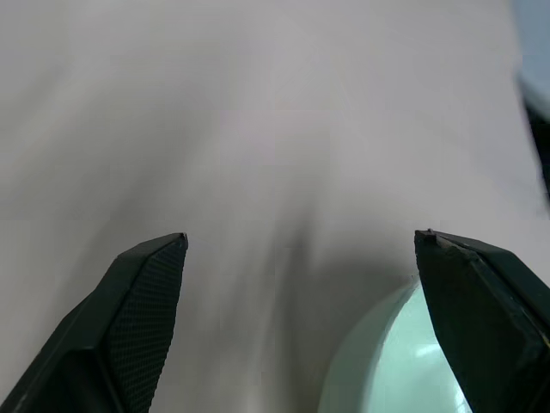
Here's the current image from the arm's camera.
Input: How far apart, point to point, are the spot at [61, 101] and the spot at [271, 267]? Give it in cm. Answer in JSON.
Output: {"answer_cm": 12.8}
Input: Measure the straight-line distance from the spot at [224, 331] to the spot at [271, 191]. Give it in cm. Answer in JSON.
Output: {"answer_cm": 8.0}
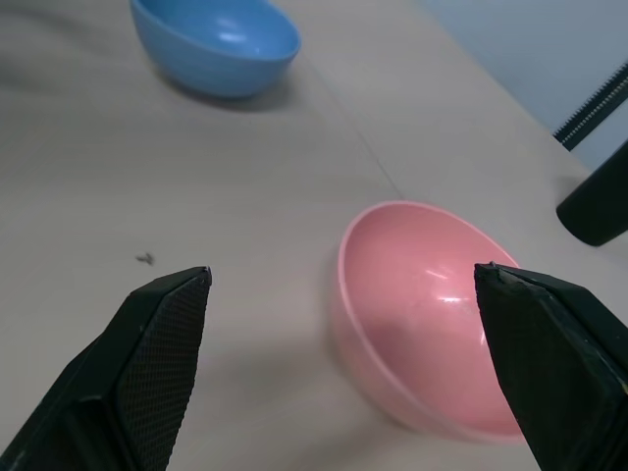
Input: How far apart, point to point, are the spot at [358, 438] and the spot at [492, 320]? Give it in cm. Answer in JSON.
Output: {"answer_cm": 13.6}
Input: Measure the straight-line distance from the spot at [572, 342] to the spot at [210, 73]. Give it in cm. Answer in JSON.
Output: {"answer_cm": 28.2}
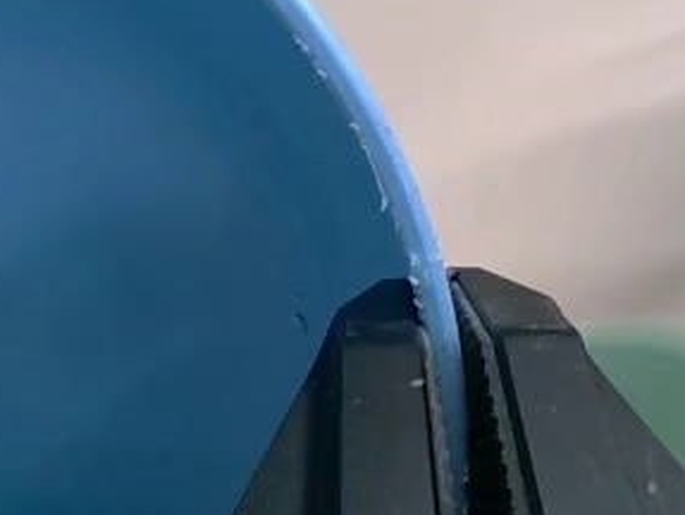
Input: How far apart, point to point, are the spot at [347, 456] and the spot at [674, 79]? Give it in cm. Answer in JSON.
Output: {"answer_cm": 34.8}
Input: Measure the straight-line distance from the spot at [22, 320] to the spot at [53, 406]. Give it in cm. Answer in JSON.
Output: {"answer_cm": 1.3}
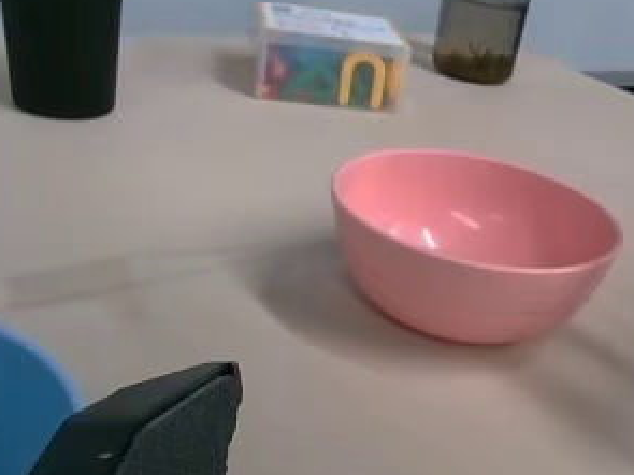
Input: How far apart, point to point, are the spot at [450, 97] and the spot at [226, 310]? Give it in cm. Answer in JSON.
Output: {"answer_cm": 42.8}
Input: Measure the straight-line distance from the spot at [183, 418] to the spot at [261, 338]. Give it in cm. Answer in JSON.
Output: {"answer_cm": 27.4}
